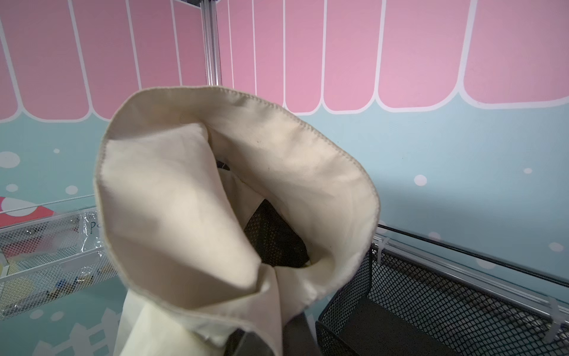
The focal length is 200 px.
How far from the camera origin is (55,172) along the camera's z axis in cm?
44.4

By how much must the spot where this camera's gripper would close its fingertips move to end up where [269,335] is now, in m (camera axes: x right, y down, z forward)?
(-0.004, -0.005, -0.035)

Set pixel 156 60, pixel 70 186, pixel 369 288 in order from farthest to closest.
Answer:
1. pixel 156 60
2. pixel 70 186
3. pixel 369 288

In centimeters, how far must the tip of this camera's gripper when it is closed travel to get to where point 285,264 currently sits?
4.9

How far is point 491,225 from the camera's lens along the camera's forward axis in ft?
0.855

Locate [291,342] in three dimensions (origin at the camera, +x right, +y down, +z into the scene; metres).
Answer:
(0.003, 0.046, 0.058)

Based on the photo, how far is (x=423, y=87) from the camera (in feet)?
0.955

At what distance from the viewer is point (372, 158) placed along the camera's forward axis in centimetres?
35.8

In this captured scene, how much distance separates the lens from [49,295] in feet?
1.195

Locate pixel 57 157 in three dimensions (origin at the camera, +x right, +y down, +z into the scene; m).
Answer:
(-0.497, -0.031, 0.444)

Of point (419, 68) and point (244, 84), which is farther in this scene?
point (244, 84)

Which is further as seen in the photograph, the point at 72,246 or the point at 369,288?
the point at 72,246

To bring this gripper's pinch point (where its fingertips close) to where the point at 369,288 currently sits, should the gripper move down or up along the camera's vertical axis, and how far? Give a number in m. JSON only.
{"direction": "down", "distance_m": 0.137}

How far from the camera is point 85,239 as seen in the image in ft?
1.428

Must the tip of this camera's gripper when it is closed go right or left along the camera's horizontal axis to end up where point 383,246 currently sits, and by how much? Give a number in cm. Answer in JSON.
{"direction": "right", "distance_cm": 16.4}

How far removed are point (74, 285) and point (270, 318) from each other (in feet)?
1.752

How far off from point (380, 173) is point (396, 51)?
18.2 centimetres

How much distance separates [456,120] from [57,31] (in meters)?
0.757

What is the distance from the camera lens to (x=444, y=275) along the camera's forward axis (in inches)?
10.52

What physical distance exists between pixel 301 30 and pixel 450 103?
0.298m

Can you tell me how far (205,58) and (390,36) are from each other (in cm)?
52.9

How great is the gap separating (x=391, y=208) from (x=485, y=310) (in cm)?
15.4

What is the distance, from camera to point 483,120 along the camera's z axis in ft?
0.827

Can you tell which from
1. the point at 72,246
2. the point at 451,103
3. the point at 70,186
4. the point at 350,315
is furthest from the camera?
the point at 70,186

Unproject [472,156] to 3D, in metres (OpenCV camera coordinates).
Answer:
(0.257, -0.019, 0.265)

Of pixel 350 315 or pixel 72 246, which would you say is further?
pixel 72 246

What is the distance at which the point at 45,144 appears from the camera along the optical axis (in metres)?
0.428
